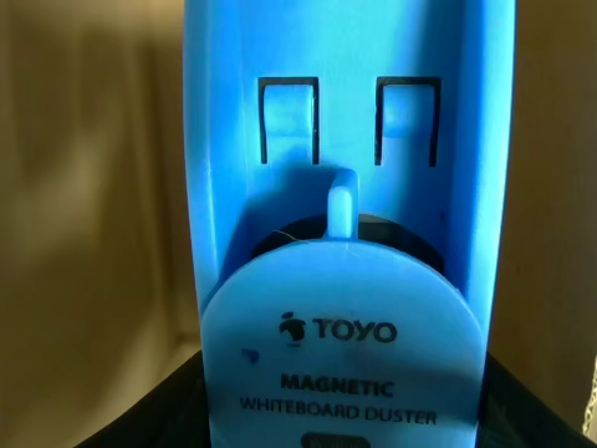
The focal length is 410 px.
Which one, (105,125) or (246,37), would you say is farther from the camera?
(105,125)

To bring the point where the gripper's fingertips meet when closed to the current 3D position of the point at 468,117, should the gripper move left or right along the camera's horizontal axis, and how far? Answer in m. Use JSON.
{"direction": "right", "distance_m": 0.021}

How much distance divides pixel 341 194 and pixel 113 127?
0.471 feet

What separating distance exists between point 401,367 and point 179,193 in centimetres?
13.8

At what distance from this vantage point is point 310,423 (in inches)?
2.90

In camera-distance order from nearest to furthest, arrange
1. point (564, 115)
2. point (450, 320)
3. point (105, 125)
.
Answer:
1. point (450, 320)
2. point (564, 115)
3. point (105, 125)

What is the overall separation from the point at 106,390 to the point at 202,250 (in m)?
0.171

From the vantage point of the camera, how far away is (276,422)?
7.5cm

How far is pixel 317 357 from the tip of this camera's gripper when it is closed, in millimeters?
27

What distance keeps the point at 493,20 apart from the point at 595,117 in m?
0.133

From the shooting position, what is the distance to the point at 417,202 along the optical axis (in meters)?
0.077

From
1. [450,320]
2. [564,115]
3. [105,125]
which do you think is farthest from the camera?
[105,125]

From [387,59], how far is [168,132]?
0.410 ft

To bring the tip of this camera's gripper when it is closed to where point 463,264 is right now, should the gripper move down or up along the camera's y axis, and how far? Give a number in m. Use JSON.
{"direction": "up", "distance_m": 0.027}

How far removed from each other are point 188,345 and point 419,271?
15.9cm

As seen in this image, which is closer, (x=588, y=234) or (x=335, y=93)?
(x=335, y=93)

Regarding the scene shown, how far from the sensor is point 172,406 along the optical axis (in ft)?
0.223

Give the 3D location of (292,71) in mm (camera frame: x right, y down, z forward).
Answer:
(-1, -29, 77)

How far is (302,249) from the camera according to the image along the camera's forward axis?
2.62 inches

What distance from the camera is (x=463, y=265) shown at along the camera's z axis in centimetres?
6.7

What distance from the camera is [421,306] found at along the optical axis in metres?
0.064

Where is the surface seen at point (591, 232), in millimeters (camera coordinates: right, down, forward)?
(128, 4, 164)

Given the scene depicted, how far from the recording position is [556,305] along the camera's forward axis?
172 mm

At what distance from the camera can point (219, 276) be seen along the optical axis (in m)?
0.077

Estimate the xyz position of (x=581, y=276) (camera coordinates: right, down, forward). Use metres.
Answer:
(0.126, 0.024, 0.168)

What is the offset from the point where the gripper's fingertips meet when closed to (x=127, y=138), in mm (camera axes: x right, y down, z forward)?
(-80, -70, 83)
